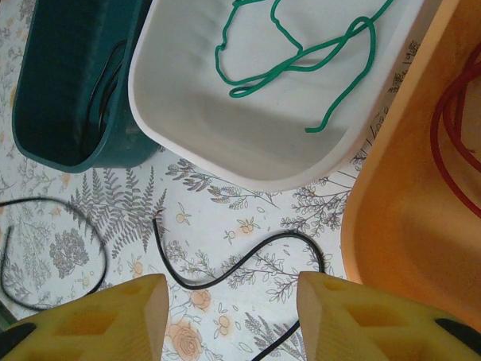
Query: is the orange tray at pixel (411, 238) left of the gripper? (Y/N)
Result: N
Query: Is the white tray at pixel (250, 140) at a distance of at most 200 mm from the gripper's fingertips, in a straight line? (Y/N)
Result: Y
Query: In this photo, which way must the orange tray at pixel (411, 238) travel vertically to reach the white tray at pixel (250, 140): up or down?
Result: up
